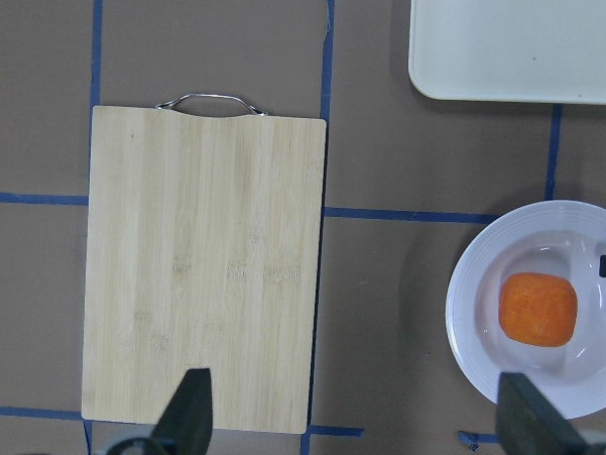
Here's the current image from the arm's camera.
depth to point (x=586, y=14) ... 47.9 cm
depth at point (x=45, y=6) ... 48.7 cm
point (x=137, y=348) z-depth ... 49.2 cm
estimated depth of point (x=143, y=68) ... 48.9 cm
est. distance point (x=66, y=189) to point (x=217, y=298) ... 19.9 cm
point (x=217, y=298) depth from viewpoint ... 48.8 cm
